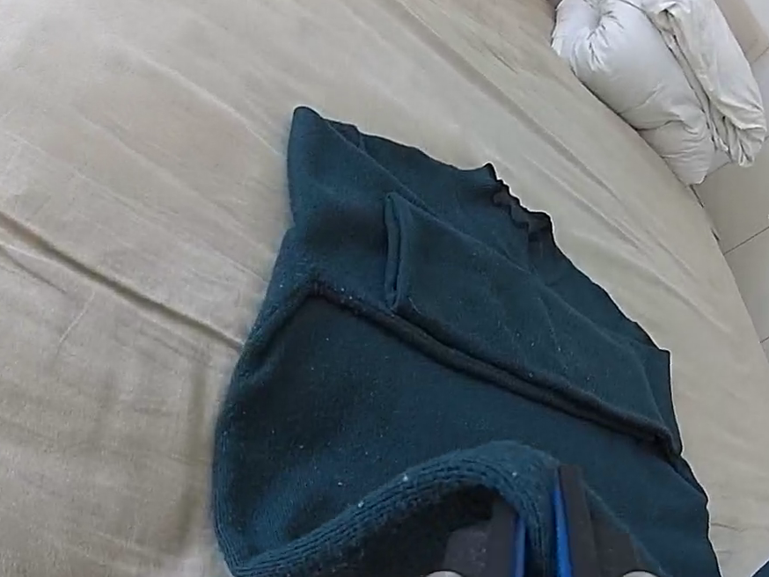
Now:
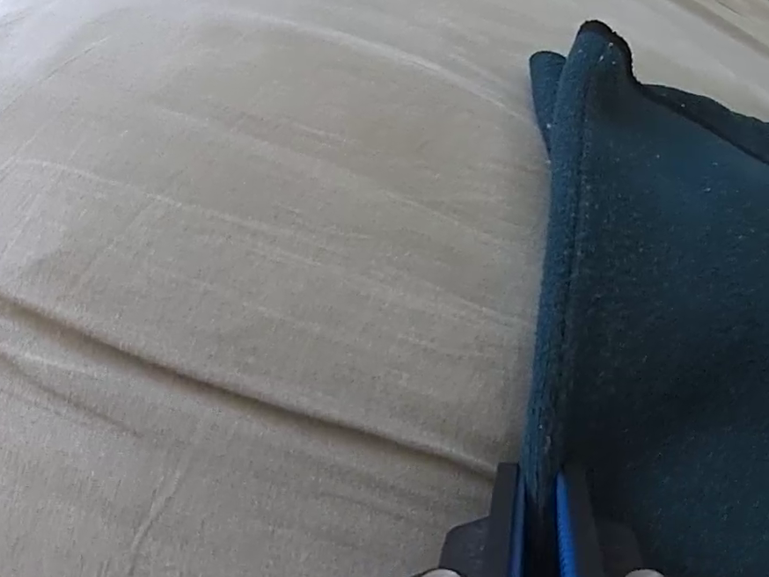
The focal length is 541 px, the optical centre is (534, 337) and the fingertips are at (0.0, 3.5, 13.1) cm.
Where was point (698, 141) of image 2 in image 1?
[381, 183]
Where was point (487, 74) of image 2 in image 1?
[264, 117]
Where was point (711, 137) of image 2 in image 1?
[394, 181]
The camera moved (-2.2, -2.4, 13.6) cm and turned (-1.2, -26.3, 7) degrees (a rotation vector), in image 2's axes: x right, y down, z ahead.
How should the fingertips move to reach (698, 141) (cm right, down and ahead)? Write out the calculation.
Same point in image 1: (381, 183)
Lens distortion: too large to triangulate
Estimated depth ≈ 24.0 cm
Right of the camera ≈ 7.9 cm
Down from the camera ≈ -9.5 cm
From the fingertips = (right, down, depth) − fingertips = (7.9, -9.5, 24.0) − (0.0, 3.5, 13.1) = (7.9, -13.0, 10.9) cm
Would the fingertips close on that exact spot? no
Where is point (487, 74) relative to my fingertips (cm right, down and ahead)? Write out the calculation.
Same point in image 1: (264, 117)
Lens distortion: too large to triangulate
Estimated depth ≈ 20.9 cm
Right of the camera ≈ -2.0 cm
Down from the camera ≈ -11.2 cm
From the fingertips = (right, down, depth) − fingertips = (-2.0, -11.2, 20.9) − (0.0, 3.5, 13.1) = (-2.0, -14.7, 7.8) cm
Would the fingertips close on that exact spot? no
